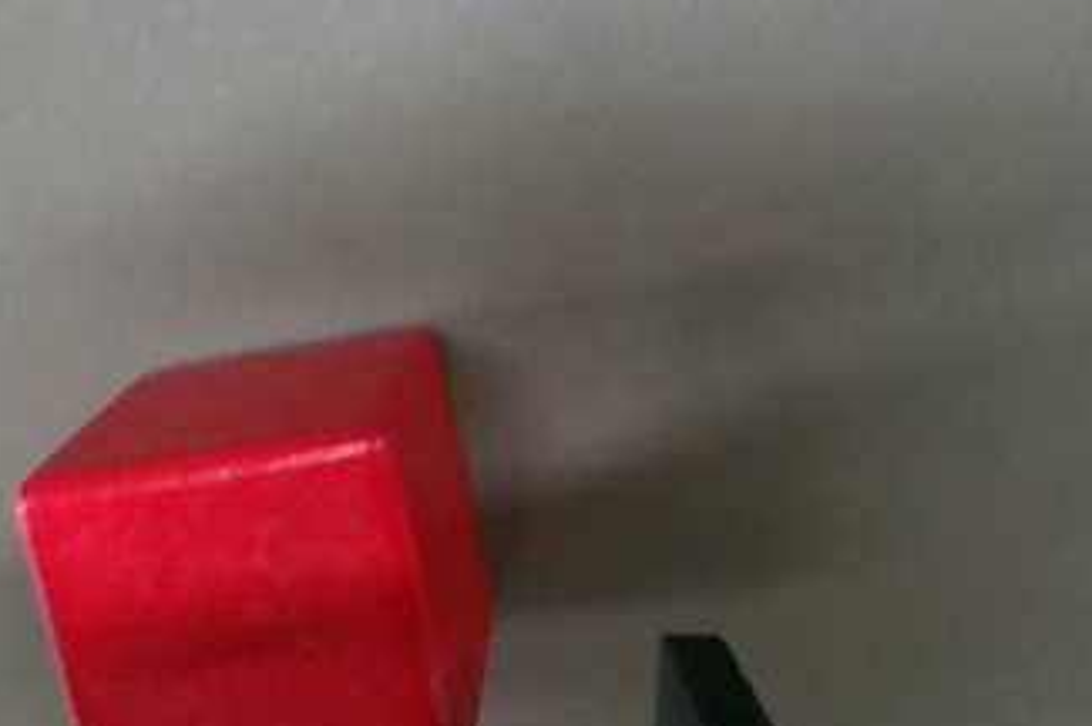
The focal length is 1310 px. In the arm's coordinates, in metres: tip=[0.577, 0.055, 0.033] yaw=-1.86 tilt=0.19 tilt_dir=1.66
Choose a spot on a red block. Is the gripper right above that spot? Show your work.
Red block: pixel (257, 552)
Where the gripper would land: (278, 665)
Error right in the image ≈ 0.000 m
Error up in the image ≈ 0.019 m
Image right, in the arm's axes = (cos(yaw), sin(yaw)) = (cos(-1.86), sin(-1.86)) = (-0.285, -0.958)
Image up, in the arm's axes = (-sin(yaw), cos(yaw)) = (0.958, -0.285)
Move = error right × image right + error up × image up = 0.000 × (-0.285, -0.958) + 0.019 × (0.958, -0.285) = (0.018, -0.005) m
Goal = tip + move = (0.577, 0.055) + (0.018, -0.005) = (0.595, 0.050) m
Distance to move = √(0.018² + (-0.005)²) = 0.019 m
Lined up (within 0.02 m)? 0.019 < 0.02, so yes
